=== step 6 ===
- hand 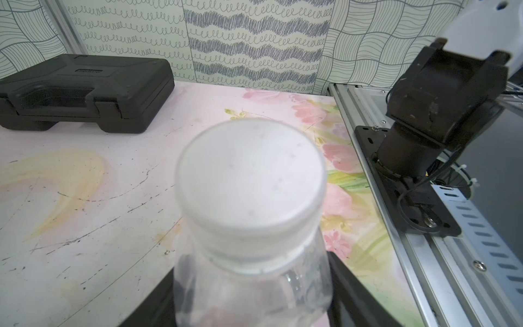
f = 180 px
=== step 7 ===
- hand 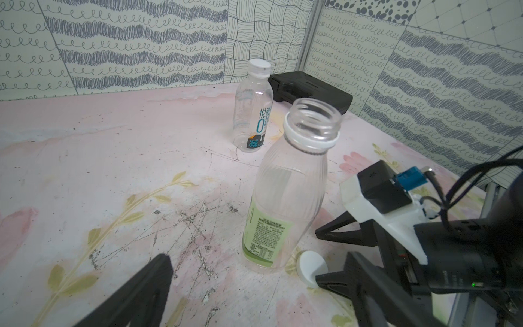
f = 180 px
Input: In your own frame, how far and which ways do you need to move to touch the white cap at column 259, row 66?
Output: Right: 0.1in, up: 3.1in, forward: 11.0in.
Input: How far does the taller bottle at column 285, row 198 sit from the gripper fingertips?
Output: Roughly 2.3in.
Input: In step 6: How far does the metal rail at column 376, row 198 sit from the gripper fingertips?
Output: Roughly 8.8in.
